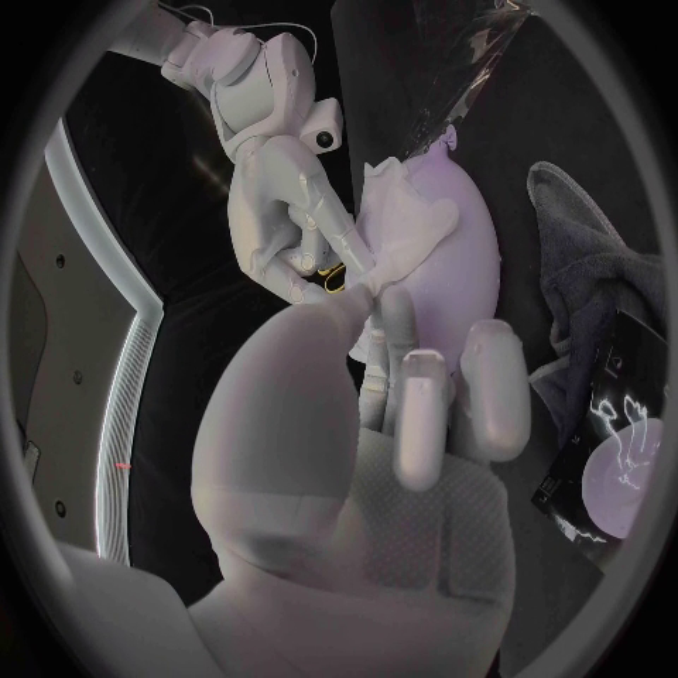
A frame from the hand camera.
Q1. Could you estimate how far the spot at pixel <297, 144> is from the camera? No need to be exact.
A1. Close to 5 inches.

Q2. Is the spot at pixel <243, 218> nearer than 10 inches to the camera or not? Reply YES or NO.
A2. YES

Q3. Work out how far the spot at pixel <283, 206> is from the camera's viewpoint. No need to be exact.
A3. I'd estimate 6 inches.

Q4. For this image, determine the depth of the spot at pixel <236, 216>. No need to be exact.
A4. It's roughly 5 inches from the lens.

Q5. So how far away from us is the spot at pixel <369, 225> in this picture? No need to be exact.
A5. The camera is 5 inches from the spot at pixel <369, 225>.

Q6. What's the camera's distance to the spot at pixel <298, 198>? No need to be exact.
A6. The depth is 5 inches.

